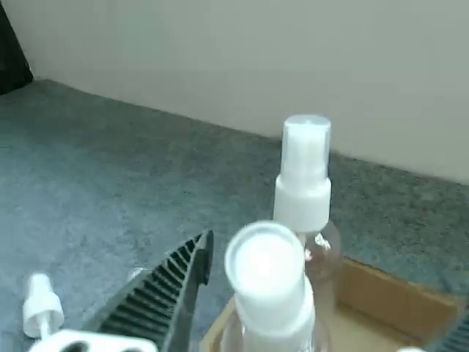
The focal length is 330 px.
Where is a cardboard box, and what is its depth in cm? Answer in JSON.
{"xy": [386, 313], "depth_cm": 20.5}
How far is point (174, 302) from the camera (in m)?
0.091
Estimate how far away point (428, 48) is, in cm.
26.6
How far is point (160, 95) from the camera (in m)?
0.450
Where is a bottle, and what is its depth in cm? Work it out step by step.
Pixel: (302, 203)
Edges: (276, 220), (328, 216)
Size in the image = √((328 − 276)² + (220 − 216)²) = 52 px
Physical size ≈ 2.2 cm
Depth = focal length × physical size ÷ size in the image = 330 × 2.2 ÷ 52 = 14.0 cm
